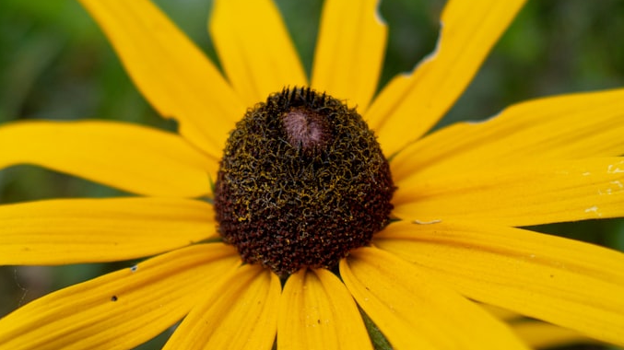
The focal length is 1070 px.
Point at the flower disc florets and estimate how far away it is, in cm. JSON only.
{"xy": [301, 183], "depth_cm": 9.0}
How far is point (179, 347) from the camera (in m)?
0.083
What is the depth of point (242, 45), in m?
0.108
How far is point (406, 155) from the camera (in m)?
0.097
